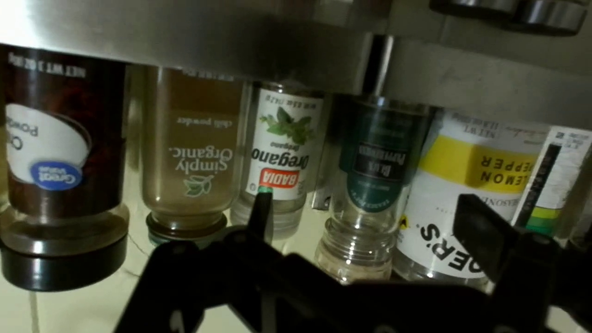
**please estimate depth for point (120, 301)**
25.0cm

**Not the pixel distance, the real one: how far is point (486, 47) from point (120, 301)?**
31.4cm

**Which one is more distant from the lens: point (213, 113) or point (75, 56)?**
point (213, 113)

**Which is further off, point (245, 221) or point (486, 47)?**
point (486, 47)

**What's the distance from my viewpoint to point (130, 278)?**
24.5cm

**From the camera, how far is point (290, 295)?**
8.4cm

